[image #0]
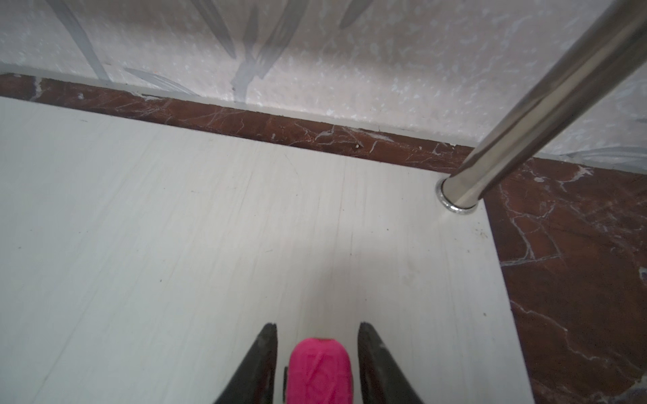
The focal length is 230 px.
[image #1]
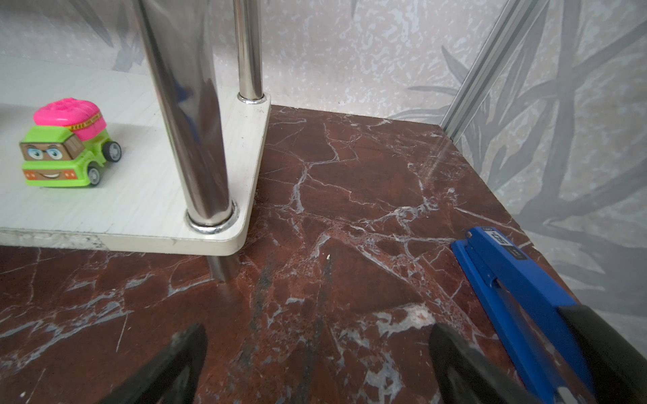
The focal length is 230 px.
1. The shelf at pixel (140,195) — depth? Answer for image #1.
14.2 cm
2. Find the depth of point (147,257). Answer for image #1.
18.5 cm
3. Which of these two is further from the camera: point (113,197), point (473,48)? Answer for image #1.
Point (473,48)
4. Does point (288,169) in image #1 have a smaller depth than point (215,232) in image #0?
No
